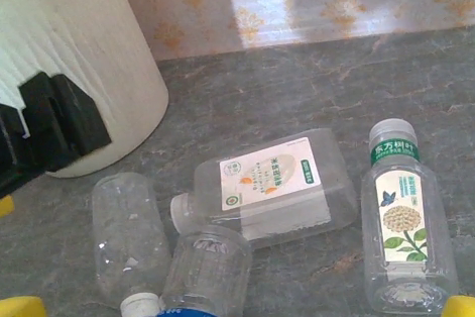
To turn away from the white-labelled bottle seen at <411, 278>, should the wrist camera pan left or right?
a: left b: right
a: left
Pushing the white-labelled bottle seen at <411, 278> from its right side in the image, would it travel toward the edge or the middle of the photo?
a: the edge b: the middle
b: the middle
